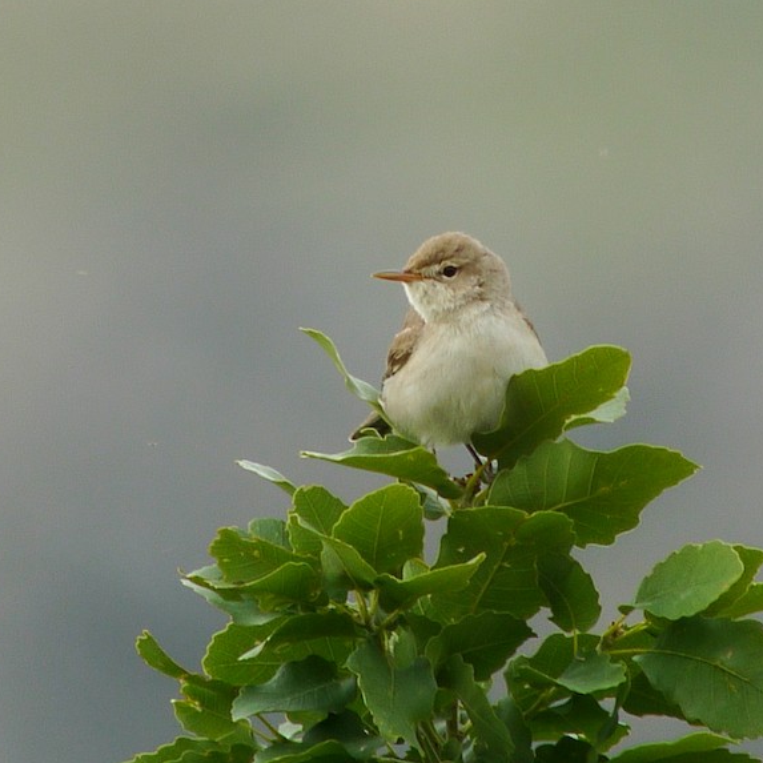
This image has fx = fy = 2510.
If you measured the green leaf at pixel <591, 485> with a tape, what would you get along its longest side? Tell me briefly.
It measures roughly 0.053m.

